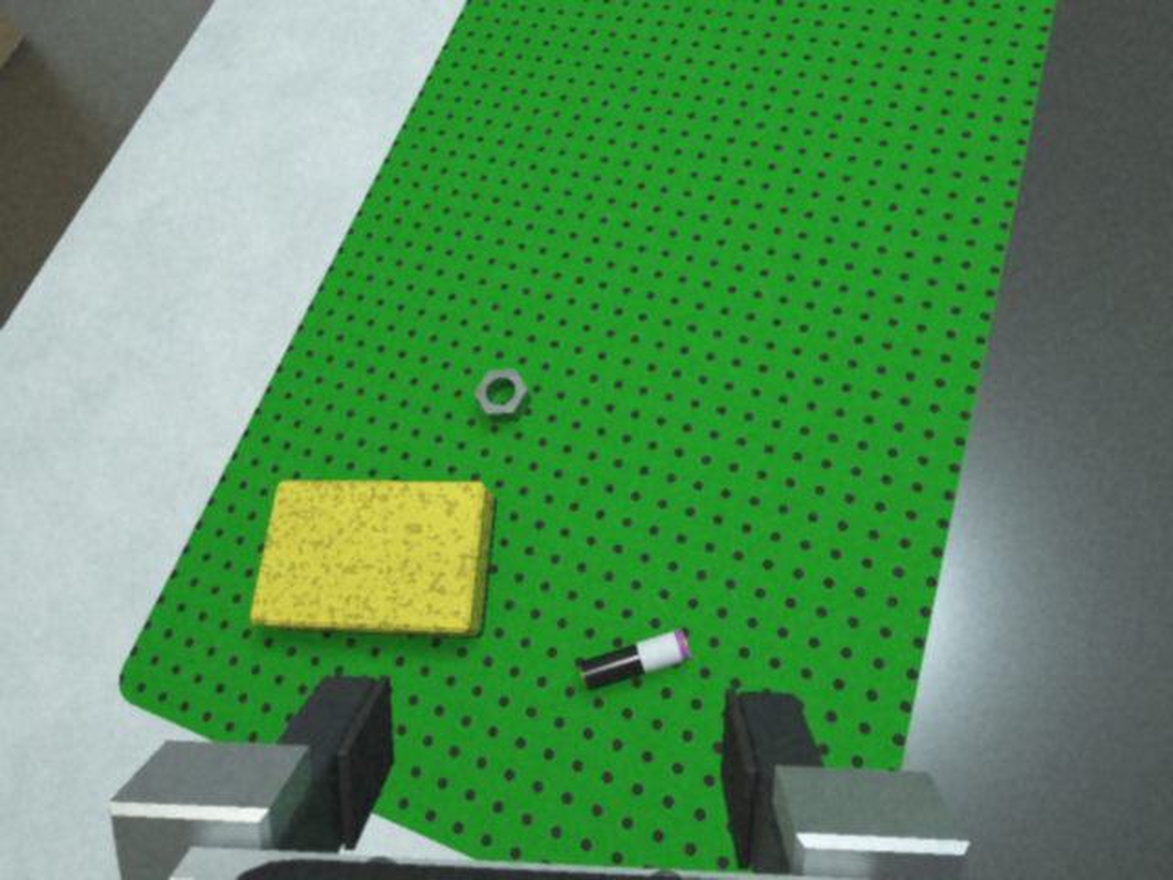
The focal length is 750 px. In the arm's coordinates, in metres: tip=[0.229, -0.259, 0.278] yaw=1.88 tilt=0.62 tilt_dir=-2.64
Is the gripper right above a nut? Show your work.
Nut: pixel (493, 387)
Spot straight below the gripper: (655, 730)
Error right in the picture ≈ -0.089 m
Error up in the picture ≈ 0.173 m
Picture right, in the arm's axes = (cos(yaw), sin(yaw)) = (cos(1.88), sin(1.88)) = (-0.304, 0.953)
Picture up, in the arm's axes = (-sin(yaw), cos(yaw)) = (-0.953, -0.304)
Move = error right × picture right + error up × picture up = -0.089 × (-0.304, 0.953) + 0.173 × (-0.953, -0.304) = (-0.138, -0.137) m
New position = tip + move = (0.229, -0.259) + (-0.138, -0.137) = (0.091, -0.396) m
Length of the move = √((-0.138)² + (-0.137)²) = 0.194 m
Lined up (within 0.02 m)? 0.194 ≥ 0.02, so no
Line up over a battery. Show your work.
Battery: pixel (635, 660)
Spot straight below the gripper: (655, 730)
Error right in the picture ≈ -0.009 m
Error up in the picture ≈ 0.029 m
Picture right, in the arm's axes = (cos(yaw), sin(yaw)) = (cos(1.88), sin(1.88)) = (-0.304, 0.953)
Picture up, in the arm's axes = (-sin(yaw), cos(yaw)) = (-0.953, -0.304)
Move = error right × picture right + error up × picture up = -0.009 × (-0.304, 0.953) + 0.029 × (-0.953, -0.304) = (-0.025, -0.017) m
New position = tip + move = (0.229, -0.259) + (-0.025, -0.017) = (0.204, -0.276) m
Length of the move = √((-0.025)² + (-0.017)²) = 0.030 m
Lined up before the move (within 0.02 m)? 0.030 ≥ 0.02, so no
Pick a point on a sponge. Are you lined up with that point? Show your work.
Sponge: pixel (378, 558)
Spot straight below the gripper: (655, 730)
Error right in the picture ≈ -0.135 m
Error up in the picture ≈ 0.074 m
Picture right, in the arm's axes = (cos(yaw), sin(yaw)) = (cos(1.88), sin(1.88)) = (-0.304, 0.953)
Picture up, in the arm's axes = (-sin(yaw), cos(yaw)) = (-0.953, -0.304)
Move = error right × picture right + error up × picture up = -0.135 × (-0.304, 0.953) + 0.074 × (-0.953, -0.304) = (-0.029, -0.151) m
New position = tip + move = (0.229, -0.259) + (-0.029, -0.151) = (0.200, -0.410) m
Length of the move = √((-0.029)² + (-0.151)²) = 0.154 m
Lined up (within 0.02 m)? 0.154 ≥ 0.02, so no
